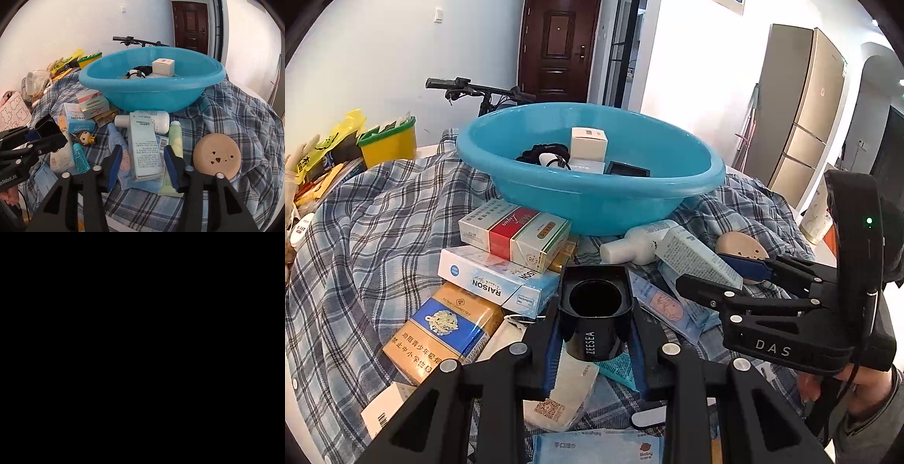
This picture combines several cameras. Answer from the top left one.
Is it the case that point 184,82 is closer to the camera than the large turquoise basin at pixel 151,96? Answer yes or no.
Yes.
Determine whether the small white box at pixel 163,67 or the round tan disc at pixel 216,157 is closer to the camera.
The round tan disc.
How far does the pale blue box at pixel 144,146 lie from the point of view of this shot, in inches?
About 4.6 inches.
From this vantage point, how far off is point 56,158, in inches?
About 5.4 inches.
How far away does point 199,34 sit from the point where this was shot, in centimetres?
About 246.3 centimetres.
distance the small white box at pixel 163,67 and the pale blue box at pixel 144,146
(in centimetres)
About 26.3 centimetres.
